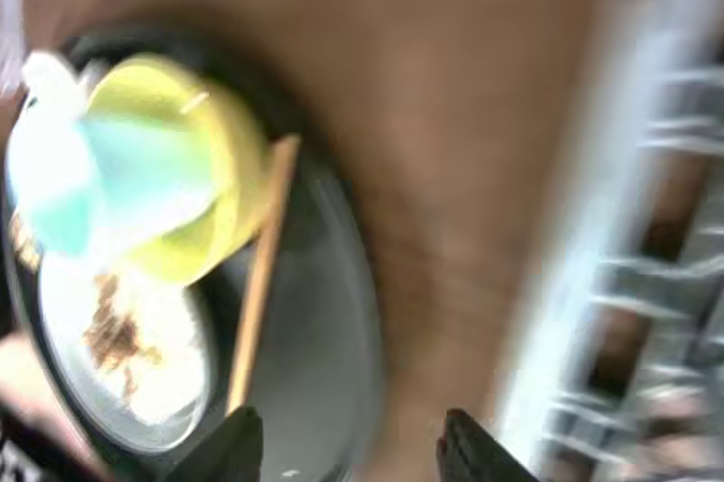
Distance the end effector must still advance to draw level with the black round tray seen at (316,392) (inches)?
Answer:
6.3
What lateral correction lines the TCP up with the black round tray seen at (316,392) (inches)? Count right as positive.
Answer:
-0.8
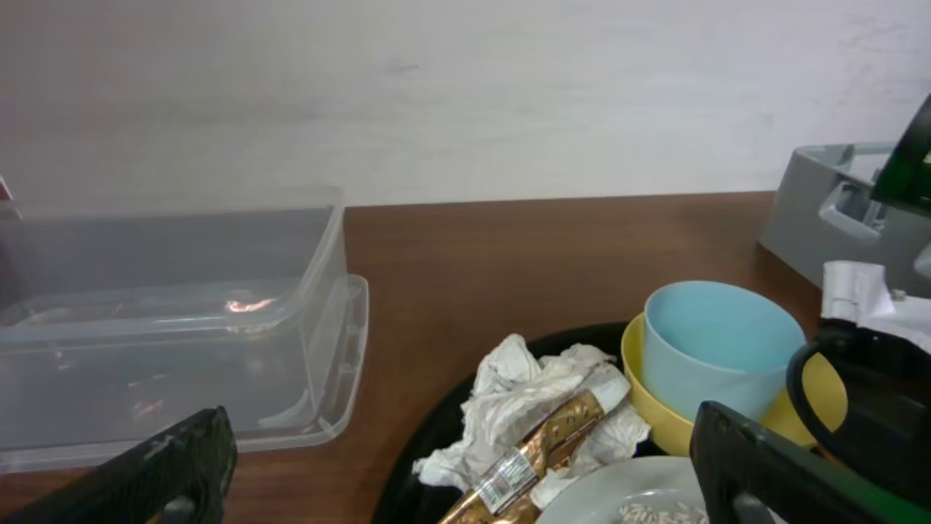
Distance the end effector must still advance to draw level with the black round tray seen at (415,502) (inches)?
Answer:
4.0
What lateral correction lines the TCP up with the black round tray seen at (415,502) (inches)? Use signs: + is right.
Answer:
-1.1
